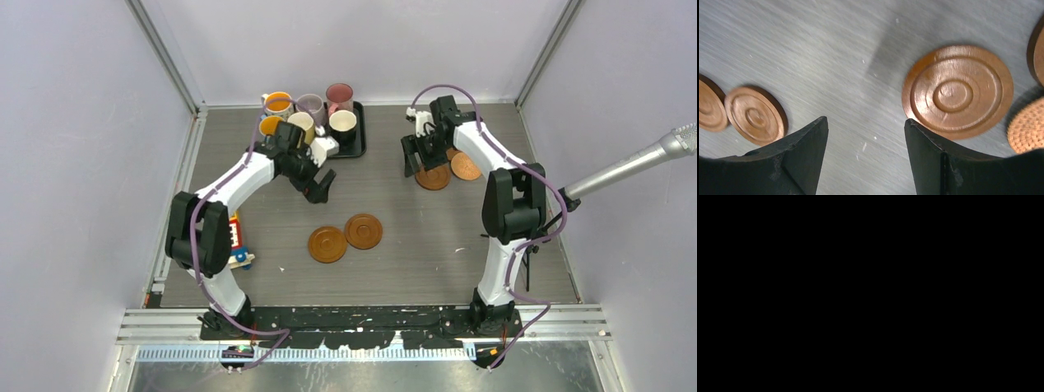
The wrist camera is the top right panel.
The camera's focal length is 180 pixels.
> How far do I shift left or right to line up with the coaster at (957, 91) in inches?
3.9 right
> What's the approach-axis offset to the coaster at (957, 91) from the fingertips in inches?
1.8
